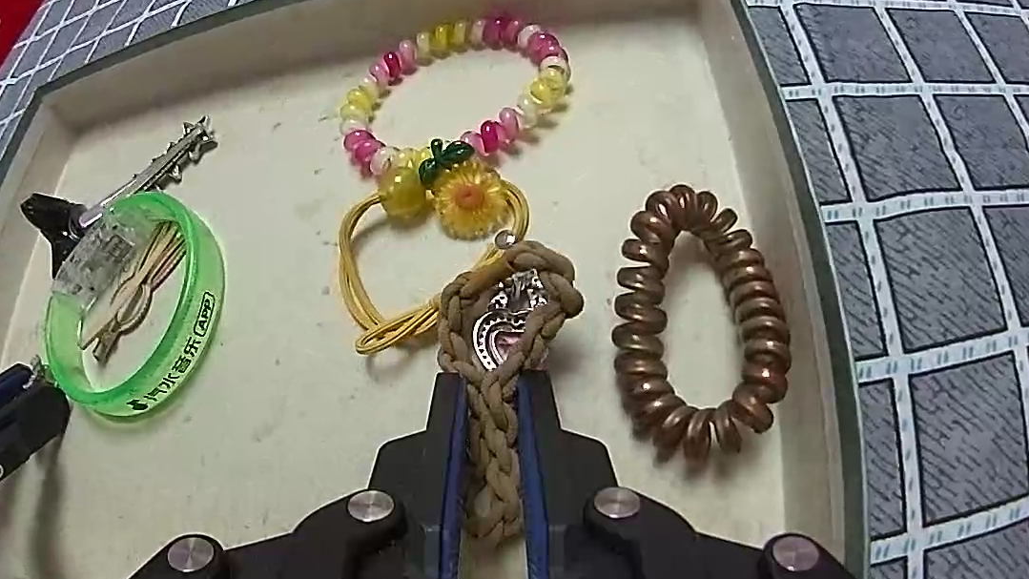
the sunflower measured width (cm):
2
distance the sunflower at (467, 194) to the tray at (277, 426) (cm):
8
